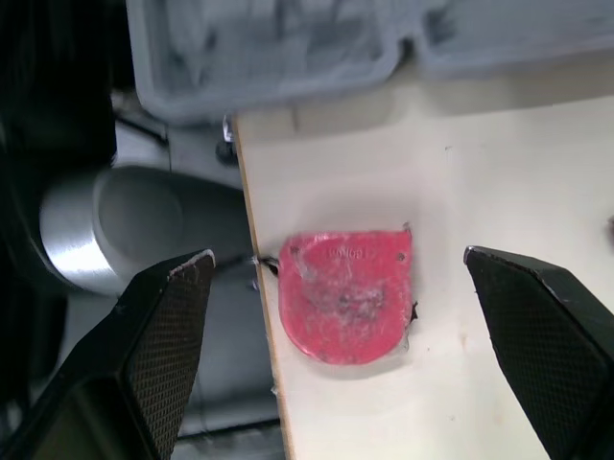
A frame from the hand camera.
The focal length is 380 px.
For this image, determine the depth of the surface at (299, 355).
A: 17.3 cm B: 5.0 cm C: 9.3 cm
A: 17.3 cm

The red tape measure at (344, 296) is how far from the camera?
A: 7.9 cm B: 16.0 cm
B: 16.0 cm

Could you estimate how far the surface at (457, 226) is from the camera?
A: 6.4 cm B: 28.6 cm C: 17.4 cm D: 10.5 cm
C: 17.4 cm

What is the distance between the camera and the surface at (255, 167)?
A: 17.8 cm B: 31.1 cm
A: 17.8 cm

